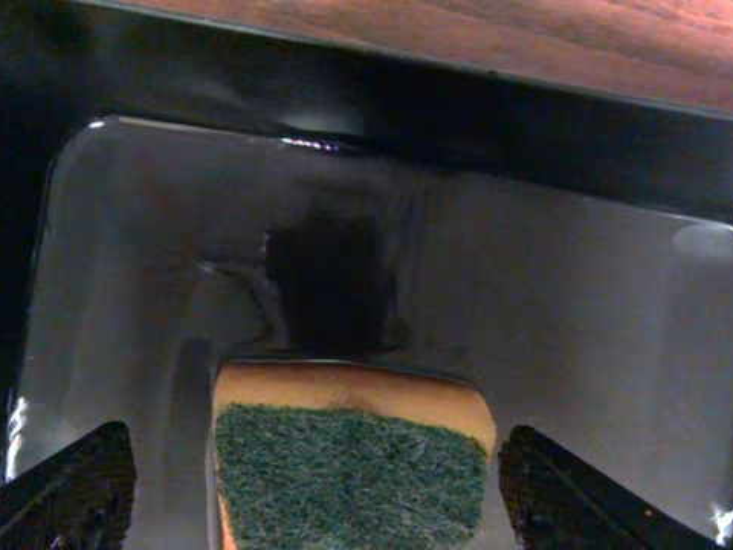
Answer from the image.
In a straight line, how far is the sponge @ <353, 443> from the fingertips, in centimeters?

0.7 cm

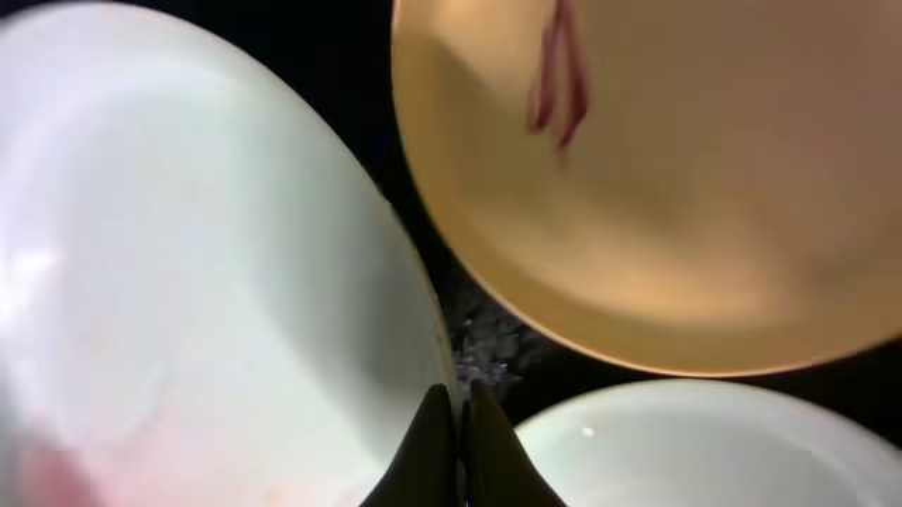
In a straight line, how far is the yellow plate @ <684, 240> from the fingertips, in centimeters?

10.6 cm

